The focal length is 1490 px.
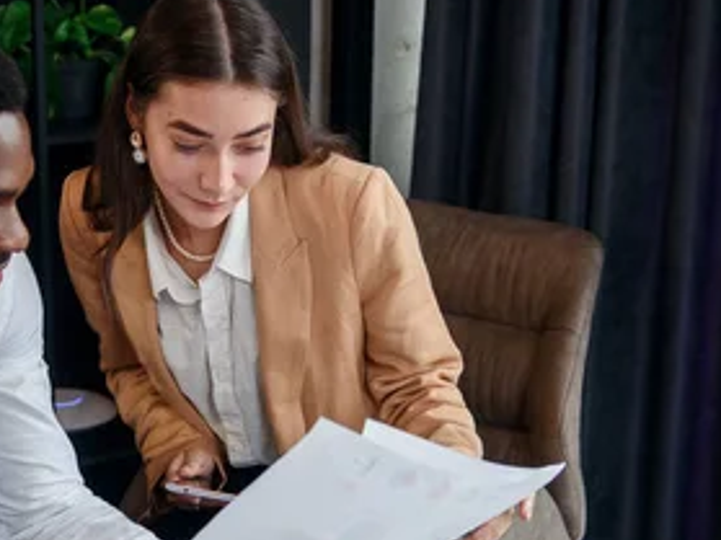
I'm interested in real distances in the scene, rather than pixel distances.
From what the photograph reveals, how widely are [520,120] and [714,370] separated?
44cm

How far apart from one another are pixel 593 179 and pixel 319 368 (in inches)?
19.7

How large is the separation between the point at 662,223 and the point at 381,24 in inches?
24.1

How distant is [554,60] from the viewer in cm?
215

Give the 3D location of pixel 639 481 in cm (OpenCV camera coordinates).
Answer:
(40, 31, 219)

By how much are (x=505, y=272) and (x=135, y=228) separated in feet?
1.68

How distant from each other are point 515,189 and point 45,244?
0.69 metres

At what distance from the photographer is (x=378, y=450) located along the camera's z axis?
1.27 m

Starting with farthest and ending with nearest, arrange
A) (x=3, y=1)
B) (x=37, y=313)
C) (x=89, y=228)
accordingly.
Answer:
(x=3, y=1)
(x=89, y=228)
(x=37, y=313)

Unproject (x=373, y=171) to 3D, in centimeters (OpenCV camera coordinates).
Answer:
(2, -13, 194)

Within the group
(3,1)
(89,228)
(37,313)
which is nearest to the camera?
(37,313)

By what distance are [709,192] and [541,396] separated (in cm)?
37

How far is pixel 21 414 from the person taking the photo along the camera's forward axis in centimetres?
162

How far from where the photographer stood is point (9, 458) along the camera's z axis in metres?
1.62

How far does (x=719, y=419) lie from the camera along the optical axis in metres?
2.12

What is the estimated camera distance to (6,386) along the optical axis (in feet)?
5.27

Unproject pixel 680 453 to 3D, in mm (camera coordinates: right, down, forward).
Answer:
(451, 260, 2146)

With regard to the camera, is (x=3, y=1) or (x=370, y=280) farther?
(x=3, y=1)

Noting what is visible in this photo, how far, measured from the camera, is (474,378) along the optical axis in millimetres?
2097

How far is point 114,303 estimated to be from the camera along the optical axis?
6.37ft

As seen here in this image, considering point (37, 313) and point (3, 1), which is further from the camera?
point (3, 1)

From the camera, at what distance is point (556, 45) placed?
2.14m

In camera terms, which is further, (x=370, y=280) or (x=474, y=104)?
(x=474, y=104)
